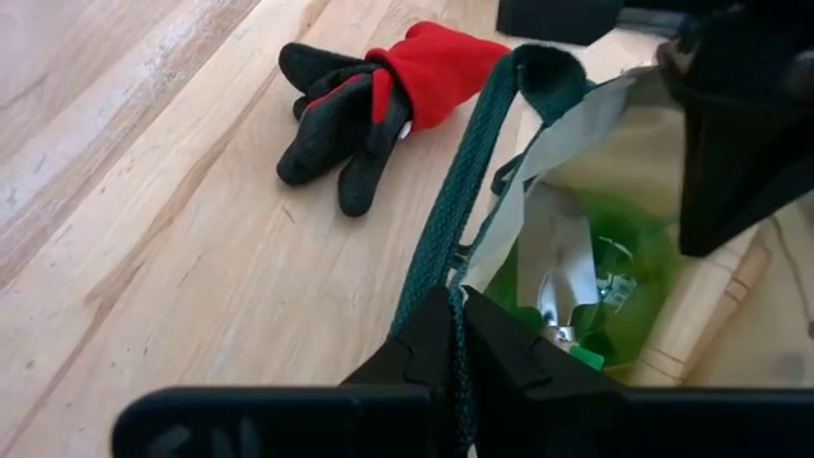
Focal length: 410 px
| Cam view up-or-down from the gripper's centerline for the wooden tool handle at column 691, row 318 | down |
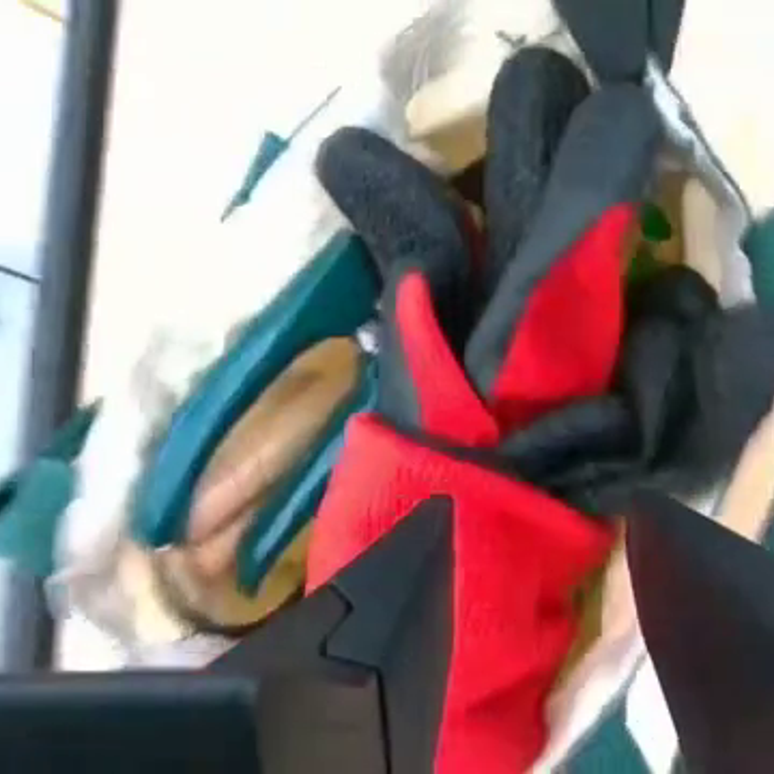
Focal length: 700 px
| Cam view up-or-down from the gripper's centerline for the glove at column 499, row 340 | up |
